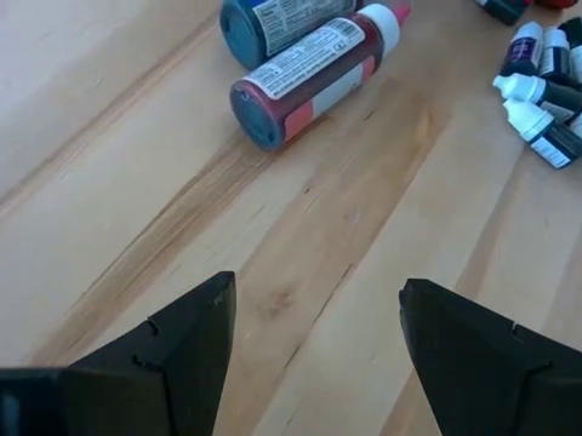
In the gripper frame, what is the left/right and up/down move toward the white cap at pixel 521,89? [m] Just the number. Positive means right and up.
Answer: [0.124, 0.051]
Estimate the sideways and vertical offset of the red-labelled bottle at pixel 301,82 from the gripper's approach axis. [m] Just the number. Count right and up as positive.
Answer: [-0.003, 0.054]
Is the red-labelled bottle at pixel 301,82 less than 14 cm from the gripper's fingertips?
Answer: yep
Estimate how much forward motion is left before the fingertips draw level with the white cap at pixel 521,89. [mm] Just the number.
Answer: 138
